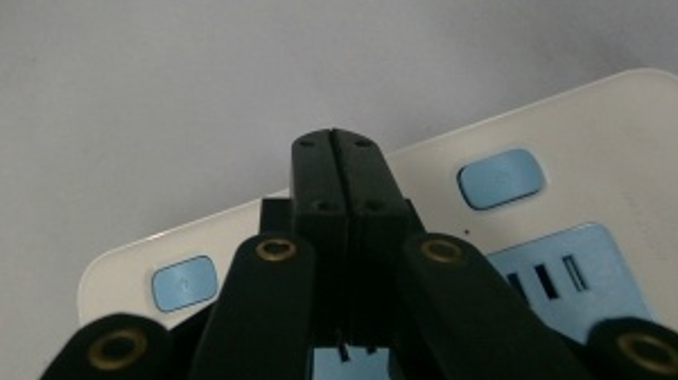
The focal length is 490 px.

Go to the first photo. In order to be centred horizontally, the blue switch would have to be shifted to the left.
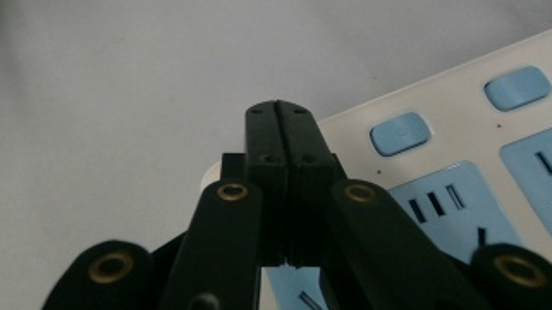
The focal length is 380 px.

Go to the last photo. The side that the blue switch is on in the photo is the right.
